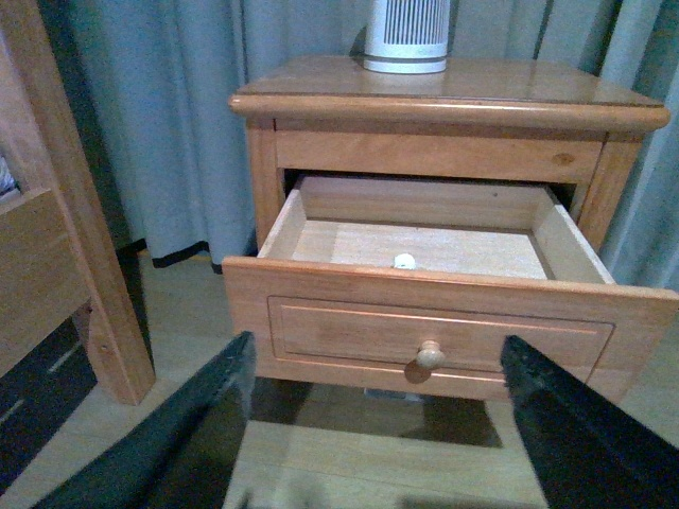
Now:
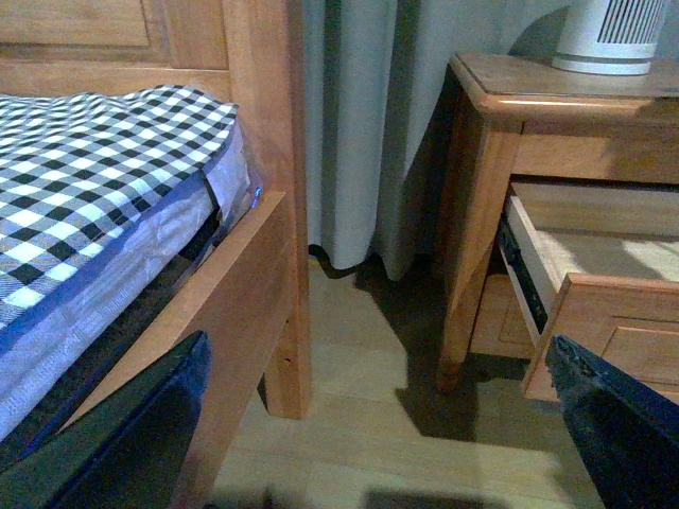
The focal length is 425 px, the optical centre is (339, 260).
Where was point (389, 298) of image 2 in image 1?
hidden
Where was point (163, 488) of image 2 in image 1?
on the gripper
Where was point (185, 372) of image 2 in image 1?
on the gripper
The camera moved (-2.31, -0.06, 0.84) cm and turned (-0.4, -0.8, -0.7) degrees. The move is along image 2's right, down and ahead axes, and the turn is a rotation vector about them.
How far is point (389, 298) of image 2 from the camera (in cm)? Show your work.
In image 1: hidden, so can't triangulate
Estimated depth ≈ 97.3 cm
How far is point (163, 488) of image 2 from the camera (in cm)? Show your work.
In image 1: it moves with the camera, so can't triangulate
Estimated depth ≈ 8.3 cm
